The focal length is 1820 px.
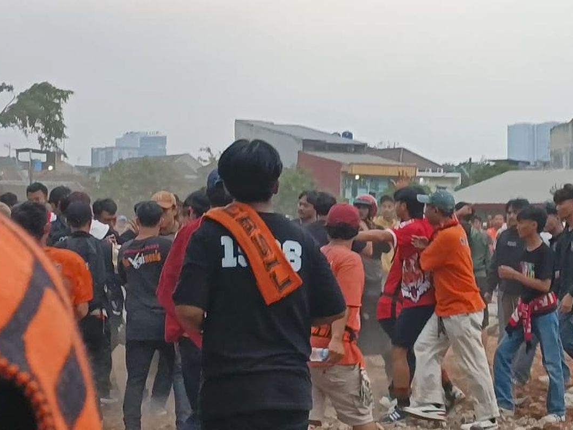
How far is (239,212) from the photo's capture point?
7017 millimetres

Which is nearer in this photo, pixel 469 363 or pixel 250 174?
pixel 250 174

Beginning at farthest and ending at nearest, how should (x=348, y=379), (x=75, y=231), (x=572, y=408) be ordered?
(x=572, y=408) > (x=75, y=231) > (x=348, y=379)

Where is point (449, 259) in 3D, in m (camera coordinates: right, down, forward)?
(1.17, 0.32, 12.99)

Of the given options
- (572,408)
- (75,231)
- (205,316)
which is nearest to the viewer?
(205,316)

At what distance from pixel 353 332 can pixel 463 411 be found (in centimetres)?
491

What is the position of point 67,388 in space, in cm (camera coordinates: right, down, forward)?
(-21, 16, 172)

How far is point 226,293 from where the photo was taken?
6.88 m

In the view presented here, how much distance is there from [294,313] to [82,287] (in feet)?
14.1

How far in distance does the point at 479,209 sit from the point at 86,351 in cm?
7329

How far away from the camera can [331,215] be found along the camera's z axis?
1086cm

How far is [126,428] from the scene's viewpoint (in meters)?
12.4

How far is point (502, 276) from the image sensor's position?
14.9 meters

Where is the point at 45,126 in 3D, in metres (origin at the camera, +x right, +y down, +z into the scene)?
(-7.01, -2.59, 52.88)

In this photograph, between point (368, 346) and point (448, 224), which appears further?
point (368, 346)

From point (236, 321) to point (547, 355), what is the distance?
8148 mm

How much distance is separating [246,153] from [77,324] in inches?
204

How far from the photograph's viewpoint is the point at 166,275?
367 inches

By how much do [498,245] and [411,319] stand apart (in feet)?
11.5

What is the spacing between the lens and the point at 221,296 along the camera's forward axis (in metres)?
6.91

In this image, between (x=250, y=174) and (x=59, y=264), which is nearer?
(x=250, y=174)

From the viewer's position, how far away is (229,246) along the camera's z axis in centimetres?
685

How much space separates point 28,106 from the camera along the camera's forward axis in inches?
2060
